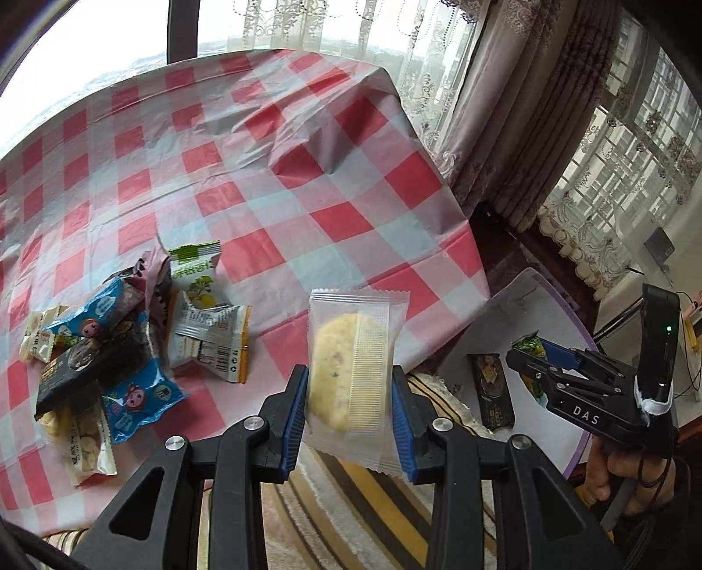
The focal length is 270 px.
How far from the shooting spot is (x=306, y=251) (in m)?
0.265

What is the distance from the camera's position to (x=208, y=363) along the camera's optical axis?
0.576 ft

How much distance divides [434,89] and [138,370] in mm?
1117

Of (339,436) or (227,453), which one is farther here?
(339,436)

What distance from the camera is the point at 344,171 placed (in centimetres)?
32.3

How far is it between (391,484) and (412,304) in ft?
0.549

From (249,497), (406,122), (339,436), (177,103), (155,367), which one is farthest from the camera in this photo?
(177,103)

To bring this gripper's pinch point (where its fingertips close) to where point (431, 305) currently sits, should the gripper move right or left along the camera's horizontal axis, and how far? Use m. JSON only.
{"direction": "right", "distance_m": 0.084}

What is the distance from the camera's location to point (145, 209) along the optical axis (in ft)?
0.863

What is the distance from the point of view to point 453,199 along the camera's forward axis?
0.299 metres

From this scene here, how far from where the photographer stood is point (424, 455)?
6.5 centimetres

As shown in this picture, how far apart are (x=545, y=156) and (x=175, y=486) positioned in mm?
1681

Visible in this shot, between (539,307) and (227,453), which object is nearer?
(227,453)

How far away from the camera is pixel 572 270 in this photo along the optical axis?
1.313m

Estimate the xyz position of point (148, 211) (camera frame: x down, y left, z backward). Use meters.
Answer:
(-0.117, 0.250, -0.262)

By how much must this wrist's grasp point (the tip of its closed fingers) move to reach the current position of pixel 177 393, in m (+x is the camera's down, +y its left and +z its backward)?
(0.028, 0.116, -0.023)

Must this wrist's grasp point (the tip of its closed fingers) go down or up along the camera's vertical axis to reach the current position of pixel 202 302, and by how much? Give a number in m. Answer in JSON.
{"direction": "up", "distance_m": 0.035}

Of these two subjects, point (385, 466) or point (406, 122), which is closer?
point (385, 466)

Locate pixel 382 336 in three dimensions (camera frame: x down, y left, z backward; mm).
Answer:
(14, -16, -116)

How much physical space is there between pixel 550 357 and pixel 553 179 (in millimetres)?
1460

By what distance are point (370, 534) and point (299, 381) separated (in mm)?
88

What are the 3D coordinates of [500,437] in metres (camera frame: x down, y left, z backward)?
(0.203, -0.233, -0.324)

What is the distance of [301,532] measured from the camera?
0.097 m

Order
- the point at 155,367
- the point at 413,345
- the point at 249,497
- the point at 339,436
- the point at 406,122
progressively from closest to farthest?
the point at 249,497 < the point at 339,436 < the point at 155,367 < the point at 413,345 < the point at 406,122

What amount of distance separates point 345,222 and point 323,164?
0.099 meters

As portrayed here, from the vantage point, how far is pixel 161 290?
16.6cm

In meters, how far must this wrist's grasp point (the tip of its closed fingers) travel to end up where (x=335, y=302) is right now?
0.036
